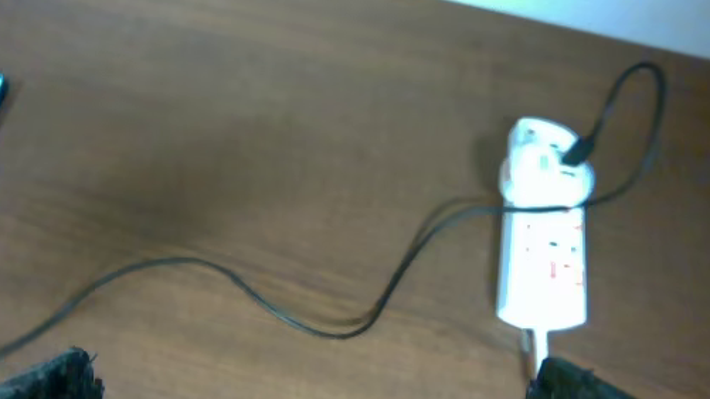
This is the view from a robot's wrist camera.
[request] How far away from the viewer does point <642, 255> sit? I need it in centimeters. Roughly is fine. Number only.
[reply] 45
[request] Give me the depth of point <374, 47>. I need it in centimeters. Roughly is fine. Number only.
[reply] 53
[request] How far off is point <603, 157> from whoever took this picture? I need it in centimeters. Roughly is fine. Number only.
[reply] 50
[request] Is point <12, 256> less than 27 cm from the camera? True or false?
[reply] false
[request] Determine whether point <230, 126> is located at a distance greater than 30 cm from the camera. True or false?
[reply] true
